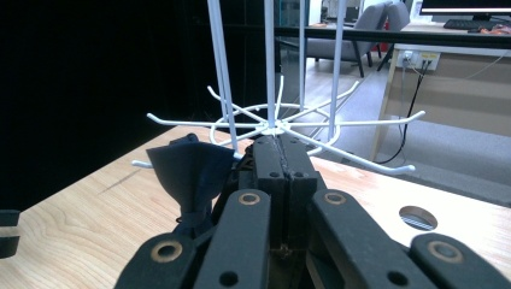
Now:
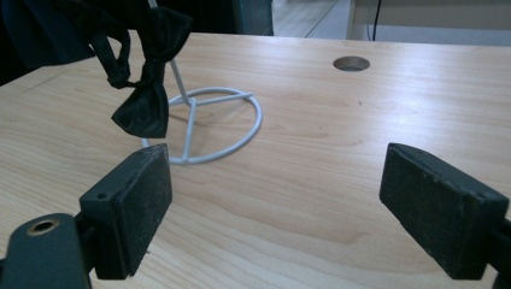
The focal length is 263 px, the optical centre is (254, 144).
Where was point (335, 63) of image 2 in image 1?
[400, 211]
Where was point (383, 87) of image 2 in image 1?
hidden
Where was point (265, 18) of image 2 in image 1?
[297, 91]
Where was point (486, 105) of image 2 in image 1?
out of view
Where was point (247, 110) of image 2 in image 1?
hidden
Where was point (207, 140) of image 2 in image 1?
out of view
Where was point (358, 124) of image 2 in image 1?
out of view
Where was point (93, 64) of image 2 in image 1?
hidden
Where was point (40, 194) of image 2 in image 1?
out of view
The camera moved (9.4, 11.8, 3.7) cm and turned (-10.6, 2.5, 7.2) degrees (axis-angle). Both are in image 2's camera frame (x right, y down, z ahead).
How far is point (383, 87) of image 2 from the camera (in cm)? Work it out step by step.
Same point in image 1: hidden, so can't triangulate
Depth by eye ≈ 31.0 cm
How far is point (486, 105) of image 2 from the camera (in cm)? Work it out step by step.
Same point in image 1: out of view, so can't triangulate
Depth by eye ≈ 26.4 cm
